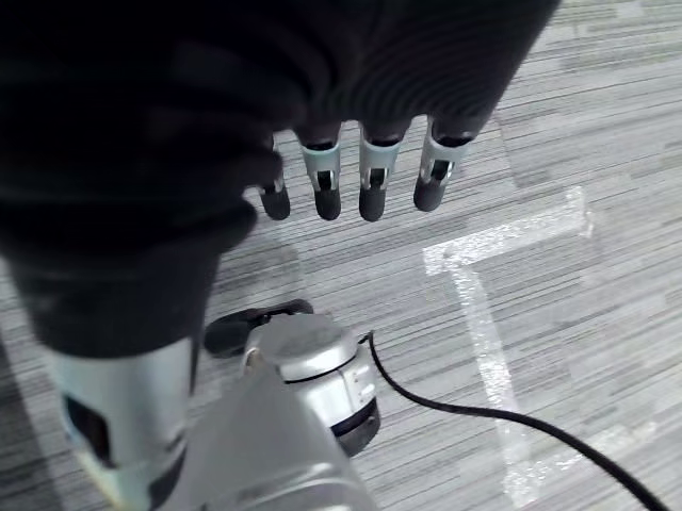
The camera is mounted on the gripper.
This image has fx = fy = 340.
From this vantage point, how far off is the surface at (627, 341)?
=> 0.661m.
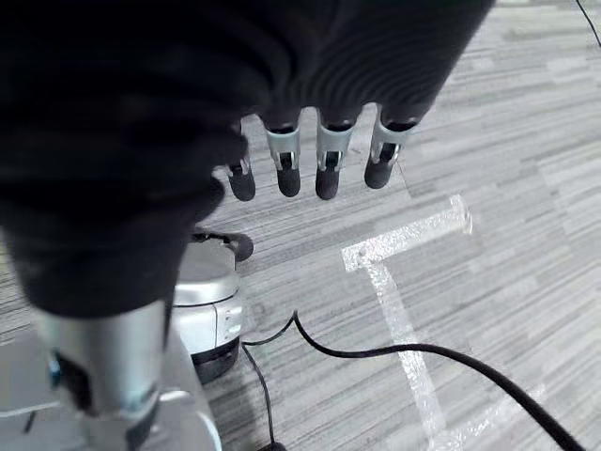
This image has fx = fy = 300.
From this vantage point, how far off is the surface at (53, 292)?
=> 0.071m.
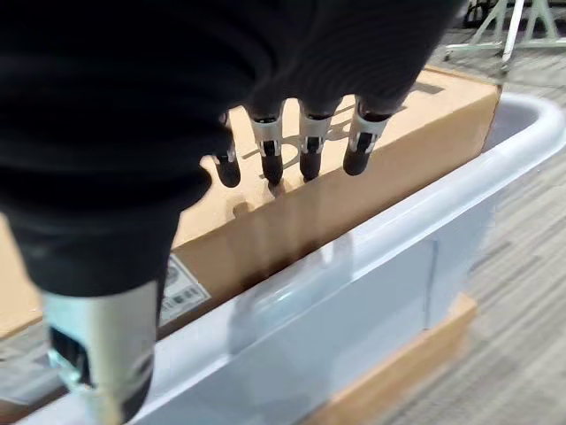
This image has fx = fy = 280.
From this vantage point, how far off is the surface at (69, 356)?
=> 0.075m.
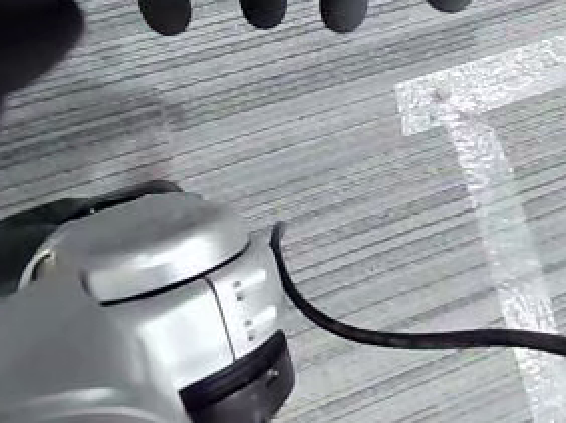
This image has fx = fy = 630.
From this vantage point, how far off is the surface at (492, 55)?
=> 0.597m.
